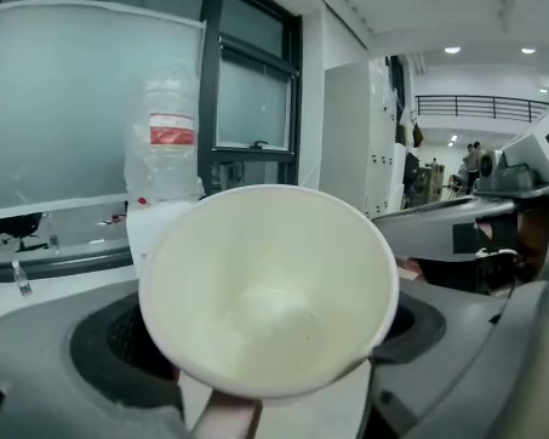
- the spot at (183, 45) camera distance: 30.2 in
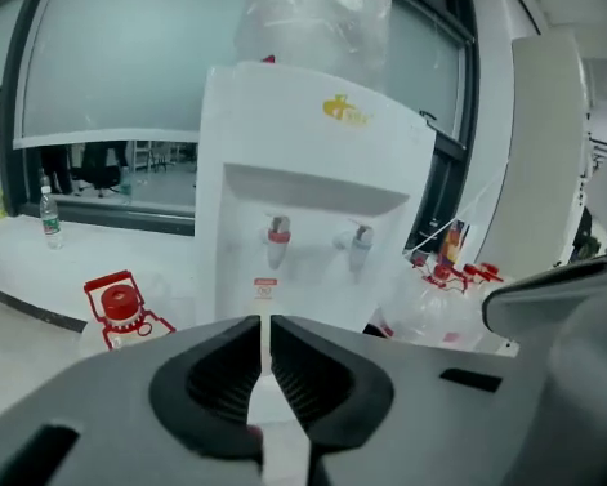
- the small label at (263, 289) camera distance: 11.1 in
